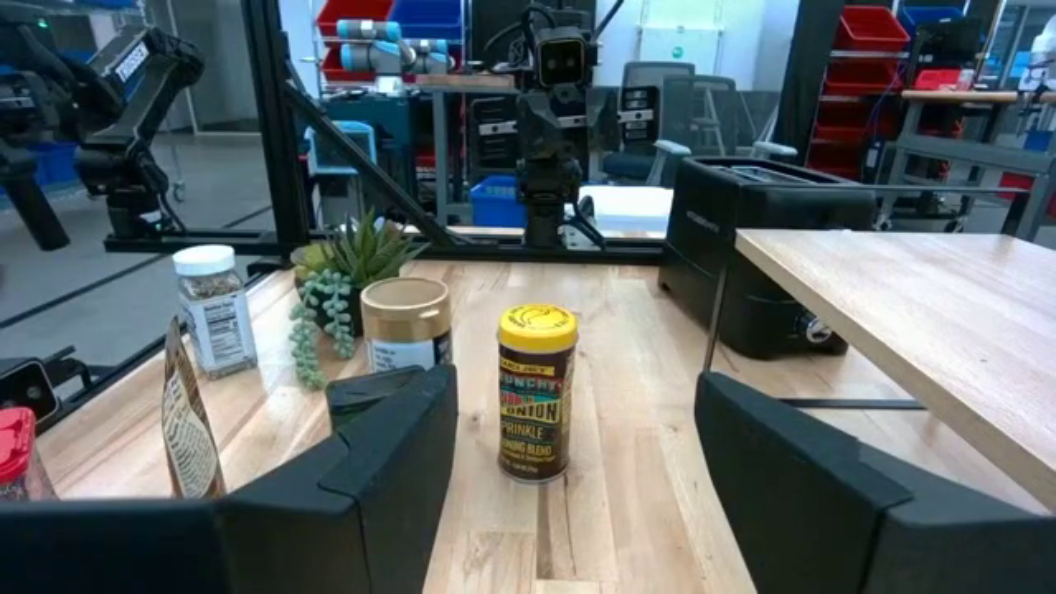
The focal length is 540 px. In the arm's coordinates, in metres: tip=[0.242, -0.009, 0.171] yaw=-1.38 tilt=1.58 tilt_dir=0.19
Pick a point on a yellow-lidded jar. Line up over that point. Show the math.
Yellow-lidded jar: pixel (537, 327)
Going straight down, the gripper lands: below the image
Error right in the image ≈ -0.005 m
Error up in the image ≈ 0.195 m
Image right, in the arm's axes = (cos(yaw), sin(yaw)) = (cos(-1.38), sin(-1.38)) = (0.190, -0.982)
Image up, in the arm's axes = (-sin(yaw), cos(yaw)) = (0.982, 0.190)
Move = error right * image right + error up * image up = -0.005 * (0.190, -0.982) + 0.195 * (0.982, 0.190) = (0.191, 0.042) m
Target = tip + move = (0.242, -0.009) + (0.191, 0.042) = (0.433, 0.033) m
Length of the move = sqrt(0.191^2 + 0.042^2) = 0.196 m
Already lined up (within 0.02 m)? 0.196 >= 0.02, so no
